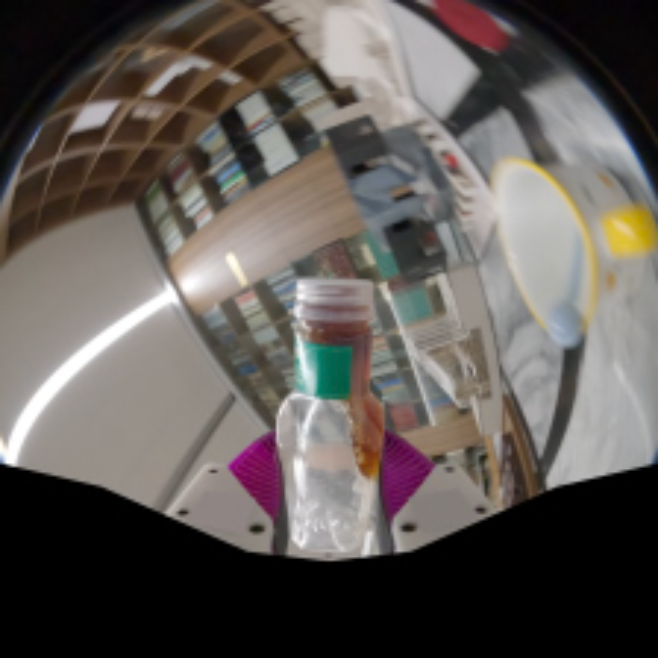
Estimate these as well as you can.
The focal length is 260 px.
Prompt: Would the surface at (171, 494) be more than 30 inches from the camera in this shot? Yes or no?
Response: yes

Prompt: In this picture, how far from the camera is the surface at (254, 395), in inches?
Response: The surface at (254, 395) sits about 122.1 inches away.

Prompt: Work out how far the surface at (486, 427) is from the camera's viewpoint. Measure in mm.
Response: Somewhere near 663 millimetres.

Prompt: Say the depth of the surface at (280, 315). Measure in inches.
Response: The depth is 98.0 inches.

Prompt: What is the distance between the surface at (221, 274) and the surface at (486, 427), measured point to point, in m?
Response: It comes to 2.496 metres.

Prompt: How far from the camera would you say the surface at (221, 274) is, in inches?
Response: It's roughly 94.2 inches from the lens.

